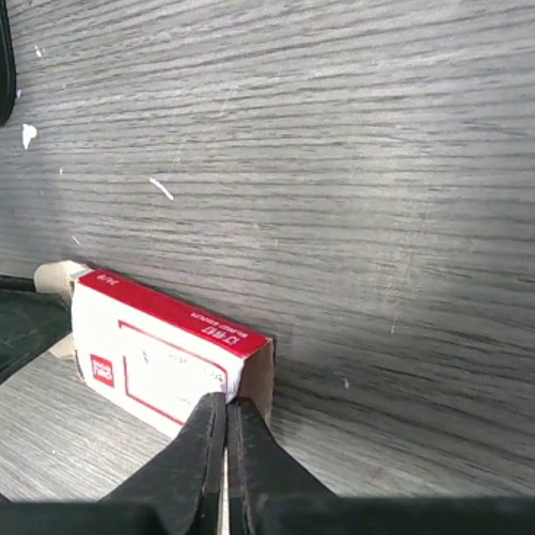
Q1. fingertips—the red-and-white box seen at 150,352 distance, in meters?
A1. Around 0.03 m

